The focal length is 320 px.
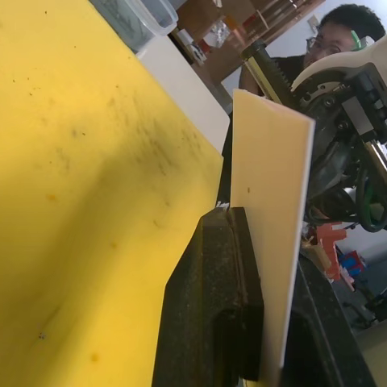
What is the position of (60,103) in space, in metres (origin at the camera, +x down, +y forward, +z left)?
(-0.065, 0.234, 0.095)

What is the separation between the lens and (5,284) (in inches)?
5.64

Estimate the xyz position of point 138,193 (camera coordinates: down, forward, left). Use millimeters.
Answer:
(0, 255, 43)

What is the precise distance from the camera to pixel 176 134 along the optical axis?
1.204ft

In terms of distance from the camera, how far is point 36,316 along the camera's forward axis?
0.15 meters

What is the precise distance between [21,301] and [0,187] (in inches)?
2.32

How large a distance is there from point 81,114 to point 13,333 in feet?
0.53

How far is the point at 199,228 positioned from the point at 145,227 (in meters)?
0.17

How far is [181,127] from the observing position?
15.39 inches

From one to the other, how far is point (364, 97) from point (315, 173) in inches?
1.76

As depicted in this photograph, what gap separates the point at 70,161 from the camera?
21.3 cm

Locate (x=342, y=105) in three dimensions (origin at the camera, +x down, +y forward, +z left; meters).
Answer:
(-0.043, 0.153, -0.073)

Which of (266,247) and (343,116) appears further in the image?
(343,116)

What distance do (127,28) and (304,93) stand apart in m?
0.28

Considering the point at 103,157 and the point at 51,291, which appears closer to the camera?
the point at 51,291

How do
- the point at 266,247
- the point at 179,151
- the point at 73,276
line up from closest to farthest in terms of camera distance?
the point at 266,247 → the point at 73,276 → the point at 179,151

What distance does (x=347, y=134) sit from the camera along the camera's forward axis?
0.15m

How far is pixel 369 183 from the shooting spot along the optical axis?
170mm

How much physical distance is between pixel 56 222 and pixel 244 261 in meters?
0.14

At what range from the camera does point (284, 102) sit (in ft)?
0.57

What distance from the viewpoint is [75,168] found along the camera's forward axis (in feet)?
0.70

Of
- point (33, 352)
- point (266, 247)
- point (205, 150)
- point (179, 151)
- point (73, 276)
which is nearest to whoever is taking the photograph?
point (266, 247)

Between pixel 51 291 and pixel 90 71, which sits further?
pixel 90 71
